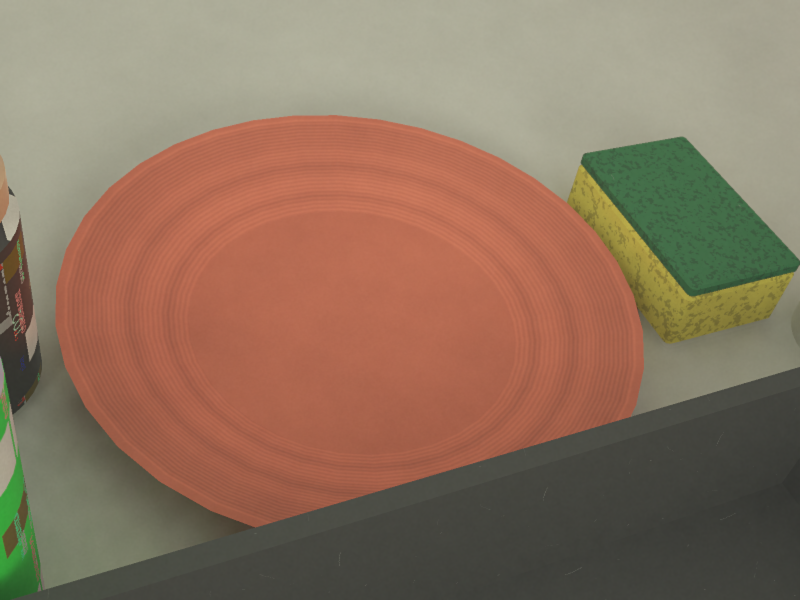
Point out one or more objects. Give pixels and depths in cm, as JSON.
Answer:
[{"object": "plate", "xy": [338, 313], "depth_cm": 45.0}]

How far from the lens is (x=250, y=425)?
0.40m

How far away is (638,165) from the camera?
498mm

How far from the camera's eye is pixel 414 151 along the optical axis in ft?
1.69

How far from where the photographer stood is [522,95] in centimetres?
59.2

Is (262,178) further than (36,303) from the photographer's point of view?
Yes

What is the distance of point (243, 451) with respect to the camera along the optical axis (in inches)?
15.21

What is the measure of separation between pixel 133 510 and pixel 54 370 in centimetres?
7.3

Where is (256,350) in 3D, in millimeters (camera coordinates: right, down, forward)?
(-58, 21, 429)

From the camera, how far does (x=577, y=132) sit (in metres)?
0.57

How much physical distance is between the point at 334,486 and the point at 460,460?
0.167ft

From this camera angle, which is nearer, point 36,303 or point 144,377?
point 144,377

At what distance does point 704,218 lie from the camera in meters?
0.48

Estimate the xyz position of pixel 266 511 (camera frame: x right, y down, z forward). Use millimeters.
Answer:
(-46, 72, 359)

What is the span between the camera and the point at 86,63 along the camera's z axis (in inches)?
21.80

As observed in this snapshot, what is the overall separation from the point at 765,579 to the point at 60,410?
0.27 meters

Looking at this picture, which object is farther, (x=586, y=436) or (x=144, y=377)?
(x=144, y=377)

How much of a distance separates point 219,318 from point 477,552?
0.509ft
